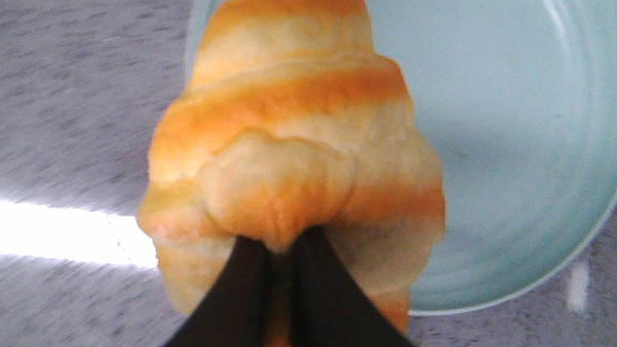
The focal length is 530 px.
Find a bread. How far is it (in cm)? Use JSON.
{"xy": [288, 134], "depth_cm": 11.0}
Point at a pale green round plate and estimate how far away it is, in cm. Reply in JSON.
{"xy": [498, 2], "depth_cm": 26.0}
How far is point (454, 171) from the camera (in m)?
0.257
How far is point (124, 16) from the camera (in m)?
0.240
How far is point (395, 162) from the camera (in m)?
0.118
